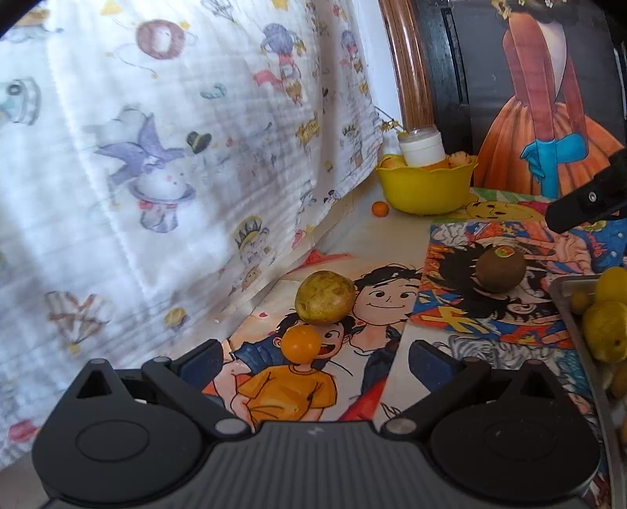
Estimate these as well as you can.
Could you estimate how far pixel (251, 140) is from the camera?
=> 194mm
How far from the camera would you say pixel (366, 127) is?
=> 463mm
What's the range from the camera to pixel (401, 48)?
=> 501mm
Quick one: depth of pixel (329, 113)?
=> 383mm
